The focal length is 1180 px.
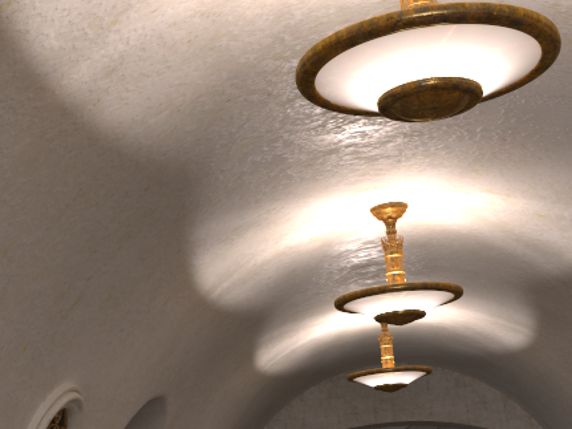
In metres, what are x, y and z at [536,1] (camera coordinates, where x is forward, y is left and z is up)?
(5.85, -1.20, 1.01)

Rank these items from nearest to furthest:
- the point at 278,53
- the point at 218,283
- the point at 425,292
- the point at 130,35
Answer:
the point at 130,35 < the point at 278,53 < the point at 425,292 < the point at 218,283

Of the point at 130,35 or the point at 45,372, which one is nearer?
the point at 130,35

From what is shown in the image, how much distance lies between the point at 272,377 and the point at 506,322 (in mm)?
3405

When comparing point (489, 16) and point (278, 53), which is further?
point (278, 53)

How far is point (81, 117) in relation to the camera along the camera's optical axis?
549cm

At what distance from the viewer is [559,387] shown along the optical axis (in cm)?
1511

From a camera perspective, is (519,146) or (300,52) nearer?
(300,52)

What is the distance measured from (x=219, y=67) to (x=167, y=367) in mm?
4926

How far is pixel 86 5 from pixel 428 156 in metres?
3.97

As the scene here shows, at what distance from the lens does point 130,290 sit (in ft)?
26.2

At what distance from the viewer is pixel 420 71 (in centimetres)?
439

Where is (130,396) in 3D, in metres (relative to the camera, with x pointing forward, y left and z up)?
(9.68, 1.29, -1.51)

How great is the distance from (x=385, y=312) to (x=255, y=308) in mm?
2435

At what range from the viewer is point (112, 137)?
19.4 ft

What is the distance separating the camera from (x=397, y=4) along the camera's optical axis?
19.2 ft

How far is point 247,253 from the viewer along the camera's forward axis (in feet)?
30.8

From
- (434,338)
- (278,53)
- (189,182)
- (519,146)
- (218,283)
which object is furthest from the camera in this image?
(434,338)

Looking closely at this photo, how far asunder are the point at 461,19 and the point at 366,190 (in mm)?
4771

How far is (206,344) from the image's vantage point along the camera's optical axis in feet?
36.2

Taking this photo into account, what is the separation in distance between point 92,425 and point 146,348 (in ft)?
2.61

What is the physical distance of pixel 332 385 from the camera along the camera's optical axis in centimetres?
1866

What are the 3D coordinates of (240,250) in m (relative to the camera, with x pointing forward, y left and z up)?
(9.19, 0.35, -0.28)
